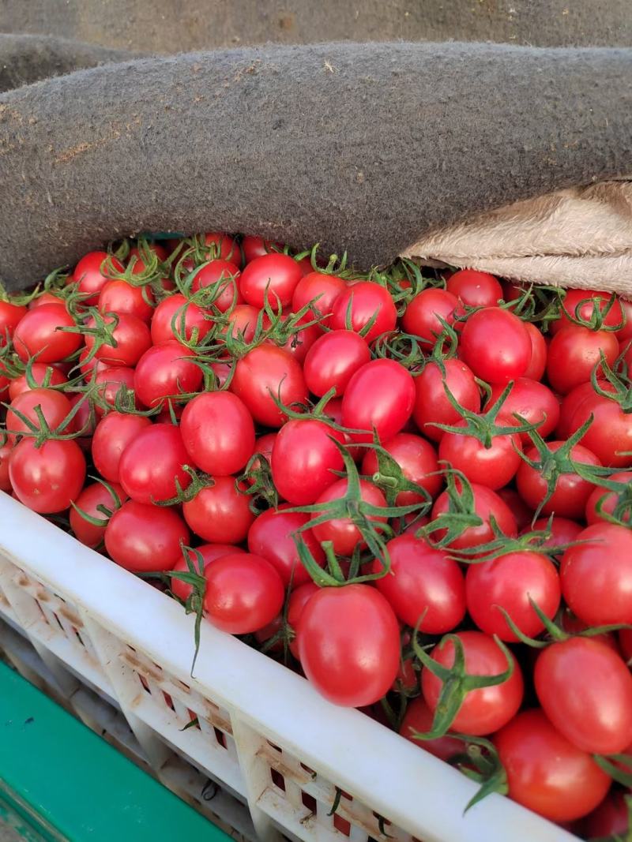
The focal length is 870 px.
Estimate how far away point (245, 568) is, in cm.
28.9
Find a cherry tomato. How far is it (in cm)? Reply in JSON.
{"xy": [349, 644], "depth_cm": 25.4}
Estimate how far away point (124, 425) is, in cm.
34.4
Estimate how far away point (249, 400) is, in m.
0.332
